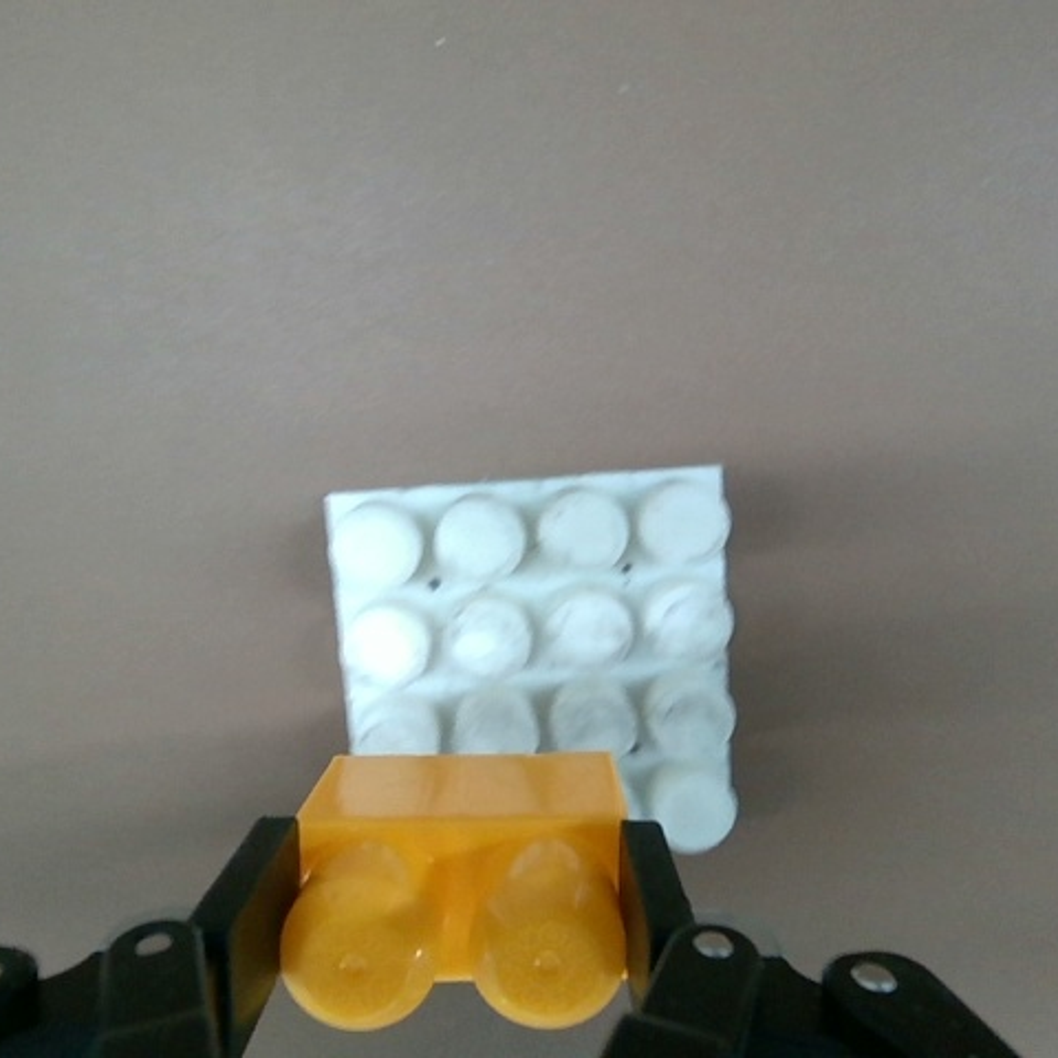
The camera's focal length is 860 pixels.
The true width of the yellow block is 0.05 m.
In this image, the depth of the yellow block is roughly 0.15 m.
